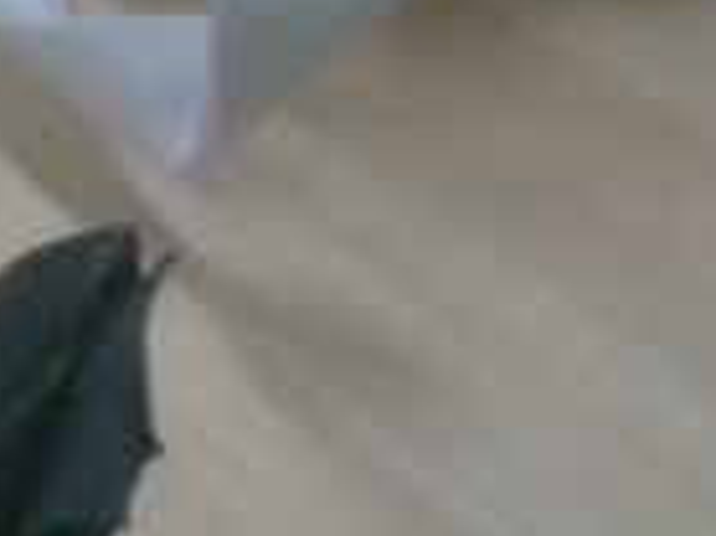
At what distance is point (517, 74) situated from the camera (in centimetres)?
19.8

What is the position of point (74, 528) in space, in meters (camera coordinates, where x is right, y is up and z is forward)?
(-0.018, -0.017, 0.074)

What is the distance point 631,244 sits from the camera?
177mm

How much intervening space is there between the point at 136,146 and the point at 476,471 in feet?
0.256

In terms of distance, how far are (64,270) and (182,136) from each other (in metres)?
0.087

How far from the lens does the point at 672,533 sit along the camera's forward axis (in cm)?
15.2

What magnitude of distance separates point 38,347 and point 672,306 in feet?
0.385

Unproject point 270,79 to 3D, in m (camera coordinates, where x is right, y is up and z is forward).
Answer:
(-0.011, 0.024, 0.143)

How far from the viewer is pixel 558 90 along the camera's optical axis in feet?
0.641

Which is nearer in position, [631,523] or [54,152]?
[631,523]

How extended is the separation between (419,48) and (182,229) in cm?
5.5

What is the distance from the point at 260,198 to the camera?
0.609 feet

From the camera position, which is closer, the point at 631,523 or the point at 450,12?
the point at 631,523

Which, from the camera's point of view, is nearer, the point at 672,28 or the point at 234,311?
the point at 234,311

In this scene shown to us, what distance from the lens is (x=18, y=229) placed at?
18.5 centimetres

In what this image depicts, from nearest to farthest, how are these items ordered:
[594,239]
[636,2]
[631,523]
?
1. [631,523]
2. [594,239]
3. [636,2]

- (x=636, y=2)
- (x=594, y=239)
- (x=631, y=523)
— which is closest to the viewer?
(x=631, y=523)

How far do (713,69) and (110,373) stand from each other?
14.6 centimetres

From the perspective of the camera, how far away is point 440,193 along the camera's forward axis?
0.184 m

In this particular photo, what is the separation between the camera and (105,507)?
7.8 centimetres

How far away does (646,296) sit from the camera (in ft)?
0.563

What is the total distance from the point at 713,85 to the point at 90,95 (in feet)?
0.349

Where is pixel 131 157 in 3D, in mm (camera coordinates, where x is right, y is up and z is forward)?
(-39, 19, 192)
